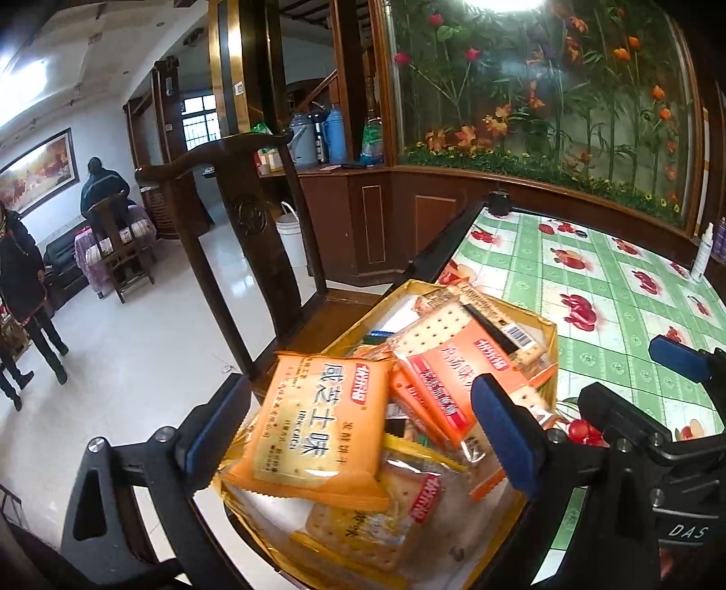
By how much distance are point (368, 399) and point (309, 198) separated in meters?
1.55

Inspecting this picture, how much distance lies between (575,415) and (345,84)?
1626 mm

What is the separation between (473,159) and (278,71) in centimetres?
155.9

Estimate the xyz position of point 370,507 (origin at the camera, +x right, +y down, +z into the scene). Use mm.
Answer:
(5, 94, 101)

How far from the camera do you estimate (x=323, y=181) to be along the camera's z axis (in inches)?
55.58

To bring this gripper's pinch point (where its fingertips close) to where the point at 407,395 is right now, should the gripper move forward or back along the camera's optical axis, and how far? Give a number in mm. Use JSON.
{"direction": "forward", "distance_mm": 37}

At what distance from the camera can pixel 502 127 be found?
99.6 cm

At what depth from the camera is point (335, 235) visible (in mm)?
1588

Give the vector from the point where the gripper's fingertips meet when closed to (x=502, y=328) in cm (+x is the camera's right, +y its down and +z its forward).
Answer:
(10.6, -1.4, 5.6)

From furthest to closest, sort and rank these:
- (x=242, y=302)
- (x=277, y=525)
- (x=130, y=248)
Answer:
(x=130, y=248), (x=242, y=302), (x=277, y=525)

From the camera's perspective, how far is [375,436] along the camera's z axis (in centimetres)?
12.4

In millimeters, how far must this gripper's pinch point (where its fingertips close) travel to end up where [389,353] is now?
57

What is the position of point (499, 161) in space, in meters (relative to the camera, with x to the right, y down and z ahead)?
(0.677, -0.668, 1.114)

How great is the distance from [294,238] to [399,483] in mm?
1851

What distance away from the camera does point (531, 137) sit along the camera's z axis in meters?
0.98

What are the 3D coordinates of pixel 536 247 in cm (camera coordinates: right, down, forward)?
(34.9, -10.4, 46.7)

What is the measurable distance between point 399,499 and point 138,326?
2224 mm

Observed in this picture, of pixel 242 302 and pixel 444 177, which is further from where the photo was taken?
pixel 242 302

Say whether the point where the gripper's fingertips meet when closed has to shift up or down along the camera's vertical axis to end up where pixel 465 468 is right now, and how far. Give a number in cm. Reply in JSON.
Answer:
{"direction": "down", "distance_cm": 5.2}

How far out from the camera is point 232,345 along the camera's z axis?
1.741ft

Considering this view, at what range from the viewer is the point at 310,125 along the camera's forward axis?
1.38 meters

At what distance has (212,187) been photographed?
334.3cm

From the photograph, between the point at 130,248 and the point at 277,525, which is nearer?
the point at 277,525

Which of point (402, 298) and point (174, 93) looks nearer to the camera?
point (402, 298)

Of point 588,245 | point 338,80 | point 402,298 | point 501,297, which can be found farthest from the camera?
point 338,80

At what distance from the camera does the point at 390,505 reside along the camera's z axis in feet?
0.38

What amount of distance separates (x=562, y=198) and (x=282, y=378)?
137.0cm
